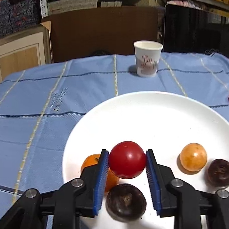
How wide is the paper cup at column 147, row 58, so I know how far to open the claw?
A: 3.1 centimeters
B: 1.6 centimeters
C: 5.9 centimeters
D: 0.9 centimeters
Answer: C: 5.9 centimeters
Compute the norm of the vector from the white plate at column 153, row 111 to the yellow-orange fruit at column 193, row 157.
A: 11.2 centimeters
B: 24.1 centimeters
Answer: A: 11.2 centimeters
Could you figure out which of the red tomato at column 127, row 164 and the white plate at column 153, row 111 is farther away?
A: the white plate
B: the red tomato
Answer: A: the white plate
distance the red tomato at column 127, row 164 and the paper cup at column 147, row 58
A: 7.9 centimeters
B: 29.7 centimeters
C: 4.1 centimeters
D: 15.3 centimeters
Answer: B: 29.7 centimeters
